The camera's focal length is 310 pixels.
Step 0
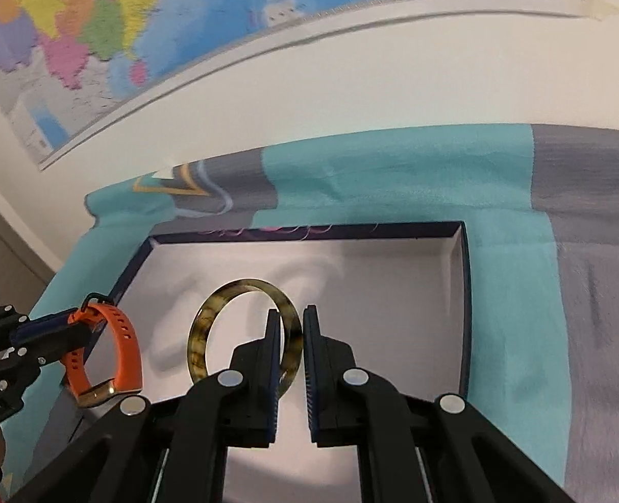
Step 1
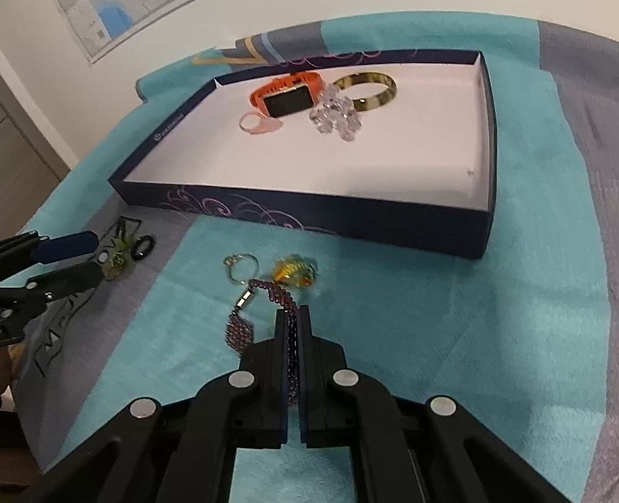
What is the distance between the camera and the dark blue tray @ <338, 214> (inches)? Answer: approximately 5.8 inches
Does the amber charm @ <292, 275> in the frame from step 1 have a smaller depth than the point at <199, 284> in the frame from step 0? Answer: yes
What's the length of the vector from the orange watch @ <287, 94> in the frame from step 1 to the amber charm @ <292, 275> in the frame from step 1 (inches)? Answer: approximately 6.9 inches
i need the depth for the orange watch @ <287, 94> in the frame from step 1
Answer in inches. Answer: approximately 9.6 inches
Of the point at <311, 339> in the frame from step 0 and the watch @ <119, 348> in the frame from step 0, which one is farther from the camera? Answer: the watch @ <119, 348> in the frame from step 0
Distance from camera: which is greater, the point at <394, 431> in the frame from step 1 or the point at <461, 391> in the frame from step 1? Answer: the point at <461, 391> in the frame from step 1
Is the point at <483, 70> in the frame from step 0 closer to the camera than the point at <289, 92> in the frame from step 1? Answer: yes
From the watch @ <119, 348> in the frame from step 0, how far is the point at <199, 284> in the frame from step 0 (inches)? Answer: approximately 5.2 inches
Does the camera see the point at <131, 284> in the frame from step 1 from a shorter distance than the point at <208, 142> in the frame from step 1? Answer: yes
